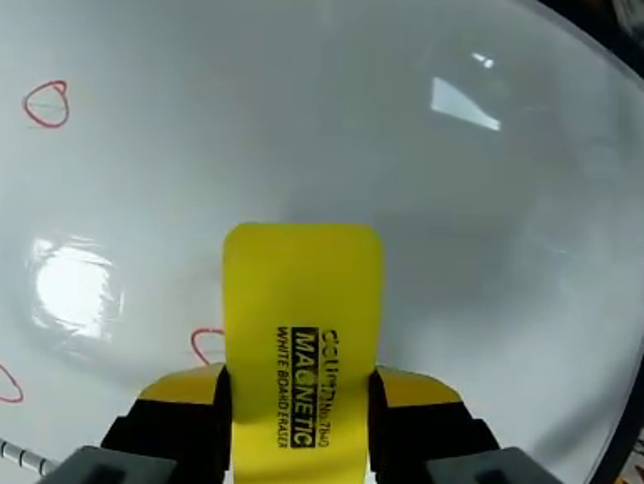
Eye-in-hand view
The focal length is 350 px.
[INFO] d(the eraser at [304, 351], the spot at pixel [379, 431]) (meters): 0.03
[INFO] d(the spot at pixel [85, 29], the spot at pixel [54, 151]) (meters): 0.07
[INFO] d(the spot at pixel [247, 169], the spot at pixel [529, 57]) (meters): 0.20
